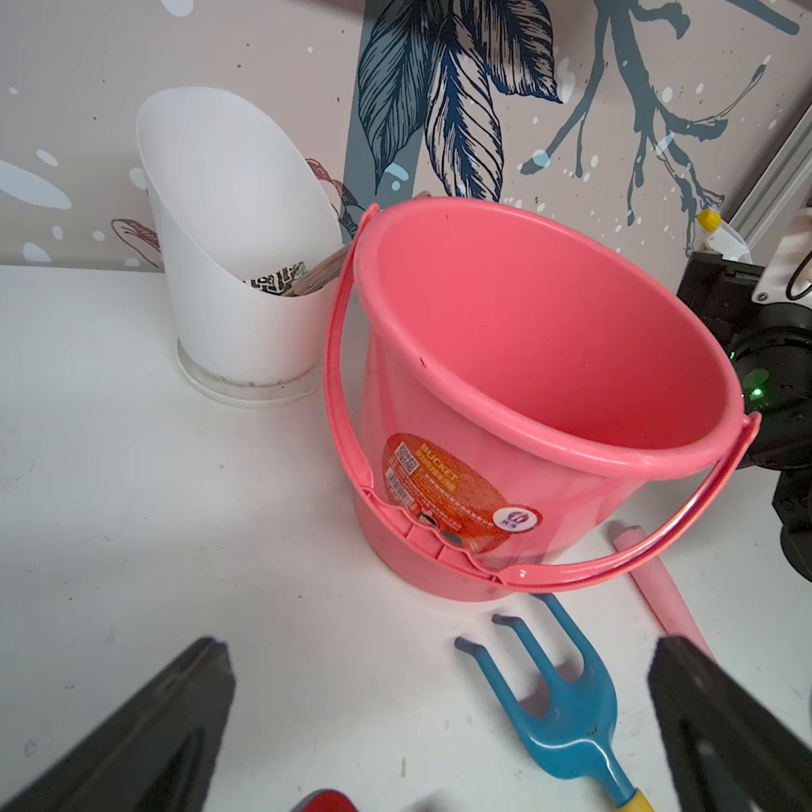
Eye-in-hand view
[request] Is a left pan the correct fix for the bucket at [620, 379] being off-centre?
[reply] no
[request] To look directly at the bucket at [620, 379], should a person facing the camera head-on turn left or right?
[reply] left
